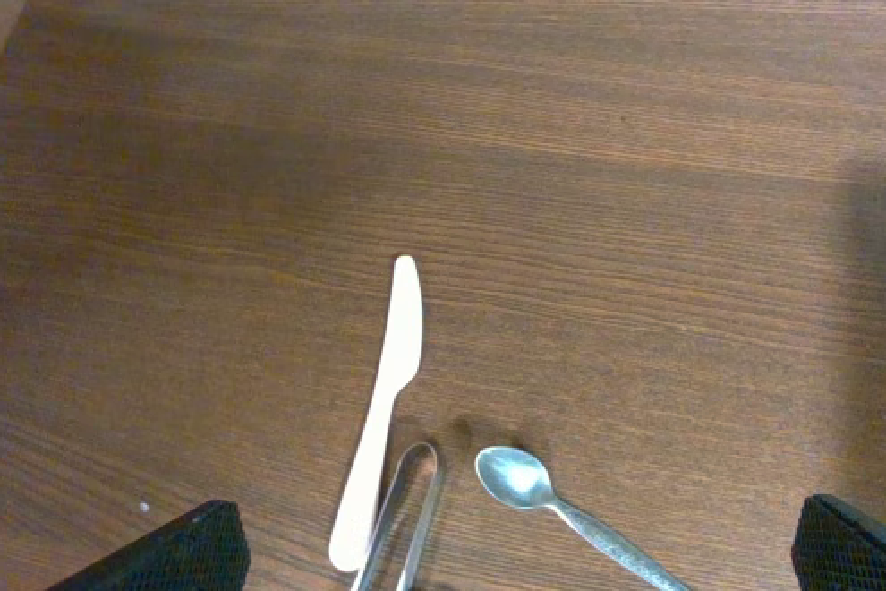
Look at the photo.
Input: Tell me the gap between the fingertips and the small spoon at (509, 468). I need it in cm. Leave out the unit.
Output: 21.6
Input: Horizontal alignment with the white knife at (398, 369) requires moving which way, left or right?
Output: left
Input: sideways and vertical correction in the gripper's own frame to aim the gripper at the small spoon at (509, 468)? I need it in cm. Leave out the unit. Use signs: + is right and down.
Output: -0.8, 13.1
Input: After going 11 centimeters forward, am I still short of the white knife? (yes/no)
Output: yes
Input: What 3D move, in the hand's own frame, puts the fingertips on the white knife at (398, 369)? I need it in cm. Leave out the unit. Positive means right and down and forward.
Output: -7.3, 9.9, 21.9
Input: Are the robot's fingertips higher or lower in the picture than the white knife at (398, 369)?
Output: lower
